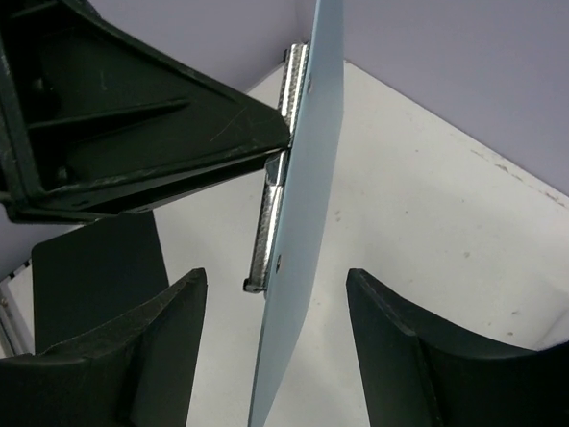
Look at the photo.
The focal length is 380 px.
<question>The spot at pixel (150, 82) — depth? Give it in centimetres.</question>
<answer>12.2 cm</answer>
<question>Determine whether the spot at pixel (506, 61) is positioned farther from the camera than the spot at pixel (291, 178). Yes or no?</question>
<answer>Yes</answer>
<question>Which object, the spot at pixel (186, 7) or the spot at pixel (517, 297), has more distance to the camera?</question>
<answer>The spot at pixel (186, 7)</answer>
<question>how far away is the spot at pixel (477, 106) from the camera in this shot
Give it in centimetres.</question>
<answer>53.8 cm</answer>
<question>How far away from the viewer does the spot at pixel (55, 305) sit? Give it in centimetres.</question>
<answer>56.6 cm</answer>
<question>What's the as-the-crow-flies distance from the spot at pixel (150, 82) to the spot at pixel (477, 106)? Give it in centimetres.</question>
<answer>53.4 cm</answer>
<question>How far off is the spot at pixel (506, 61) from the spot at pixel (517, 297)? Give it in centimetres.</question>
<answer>29.0 cm</answer>
